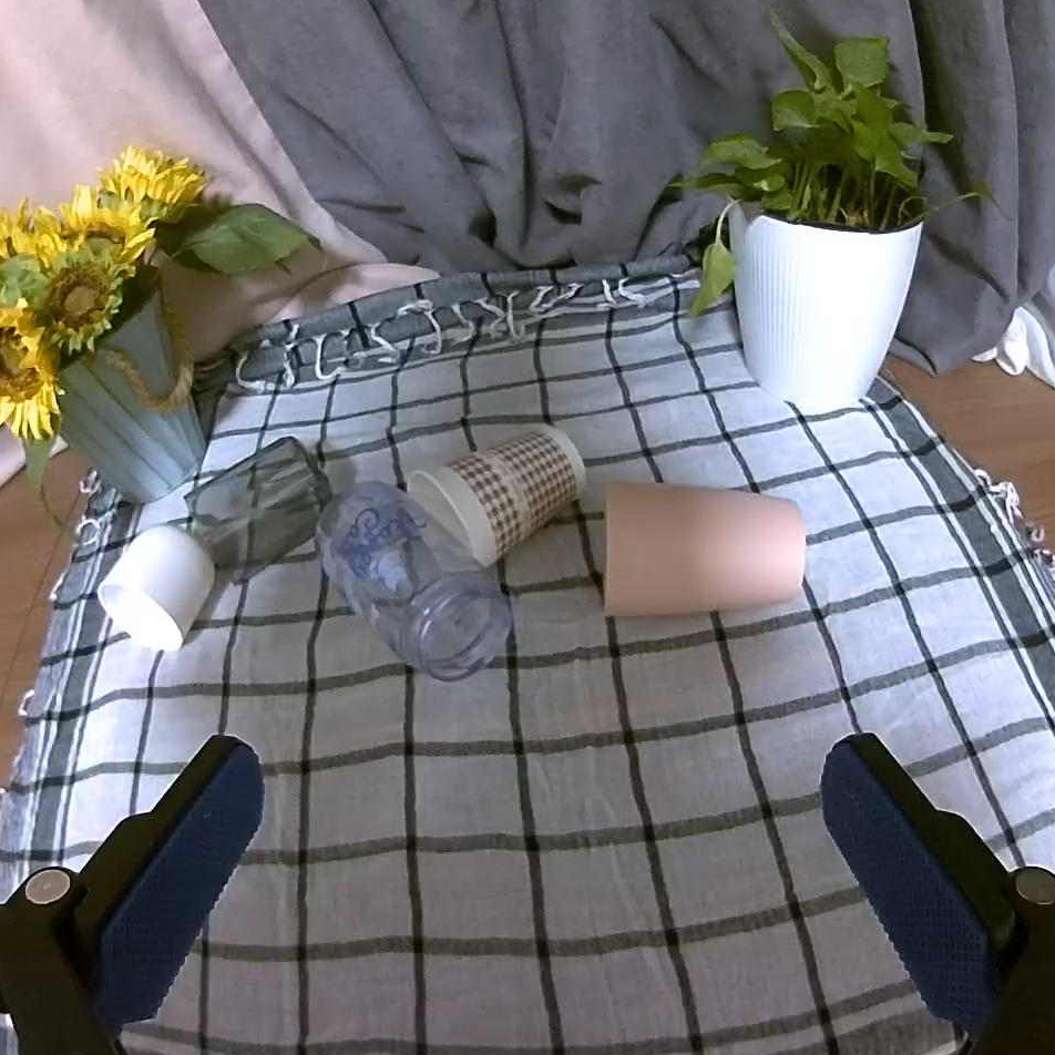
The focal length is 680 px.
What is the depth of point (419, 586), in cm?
34.0
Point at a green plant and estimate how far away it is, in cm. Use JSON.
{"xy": [836, 165], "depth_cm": 39.4}
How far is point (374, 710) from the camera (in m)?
0.373
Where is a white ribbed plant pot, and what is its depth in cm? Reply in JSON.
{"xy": [817, 295], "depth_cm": 40.8}
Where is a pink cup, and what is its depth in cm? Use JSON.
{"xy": [682, 550], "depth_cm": 34.3}
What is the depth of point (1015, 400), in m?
0.478
